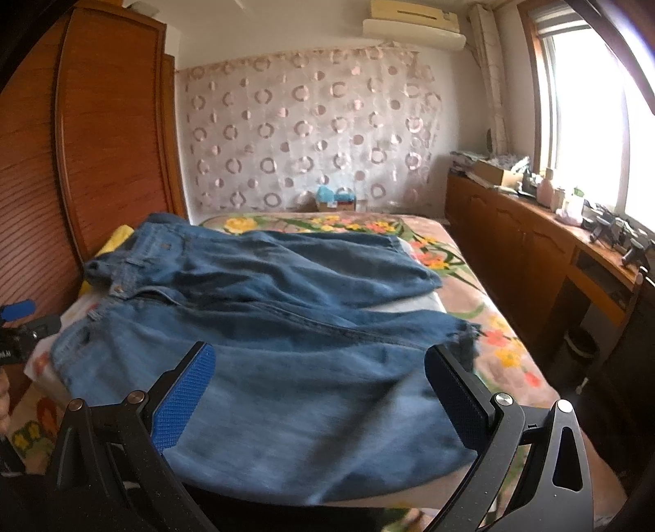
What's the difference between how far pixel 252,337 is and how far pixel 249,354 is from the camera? approx. 0.048 meters
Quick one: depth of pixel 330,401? approx. 0.196 meters
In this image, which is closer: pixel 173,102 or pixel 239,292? pixel 239,292
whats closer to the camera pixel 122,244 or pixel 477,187 pixel 122,244
